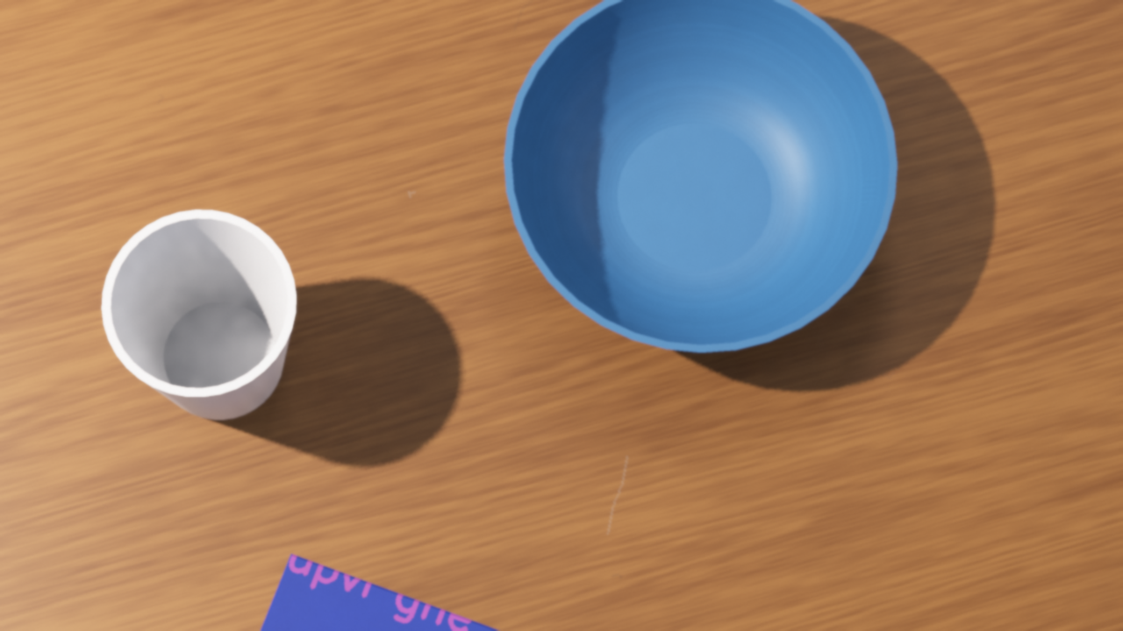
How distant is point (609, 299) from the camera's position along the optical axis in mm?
1251

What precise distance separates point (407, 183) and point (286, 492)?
139 mm

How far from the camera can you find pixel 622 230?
1.277m

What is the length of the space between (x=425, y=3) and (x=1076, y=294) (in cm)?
29.7

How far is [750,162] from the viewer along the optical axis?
128.6 centimetres

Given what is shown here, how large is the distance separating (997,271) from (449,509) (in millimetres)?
246

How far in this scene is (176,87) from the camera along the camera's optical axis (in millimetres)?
1296

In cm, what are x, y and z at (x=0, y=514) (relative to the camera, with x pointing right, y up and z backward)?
(-22.5, -8.0, -124.8)

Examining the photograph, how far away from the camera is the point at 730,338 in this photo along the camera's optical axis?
1232 mm

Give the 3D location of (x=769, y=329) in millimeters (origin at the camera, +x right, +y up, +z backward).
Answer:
(82, -6, -1230)

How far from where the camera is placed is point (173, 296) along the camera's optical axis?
1246 millimetres

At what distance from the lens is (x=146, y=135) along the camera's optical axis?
1290 millimetres

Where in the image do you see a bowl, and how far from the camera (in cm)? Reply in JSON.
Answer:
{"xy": [700, 169], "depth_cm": 128.5}

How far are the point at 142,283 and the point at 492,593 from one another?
186 mm

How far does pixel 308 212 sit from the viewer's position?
1282mm
